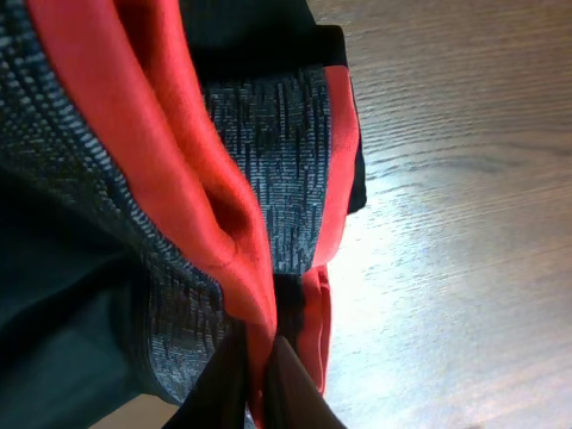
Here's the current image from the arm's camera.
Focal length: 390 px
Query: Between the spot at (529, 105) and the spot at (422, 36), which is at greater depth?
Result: spot at (529, 105)
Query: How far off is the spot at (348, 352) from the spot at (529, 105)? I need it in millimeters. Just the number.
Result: 185
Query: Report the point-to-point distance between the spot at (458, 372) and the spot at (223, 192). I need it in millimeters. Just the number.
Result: 318
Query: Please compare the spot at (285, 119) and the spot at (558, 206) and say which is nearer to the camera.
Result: spot at (285, 119)
